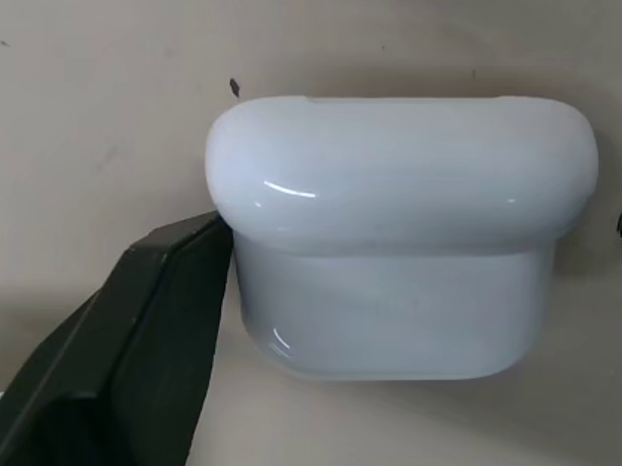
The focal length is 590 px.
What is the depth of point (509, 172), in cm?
7.4
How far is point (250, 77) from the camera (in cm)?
9.3
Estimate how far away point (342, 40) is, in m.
0.09
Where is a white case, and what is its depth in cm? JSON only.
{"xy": [401, 230], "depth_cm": 7.5}
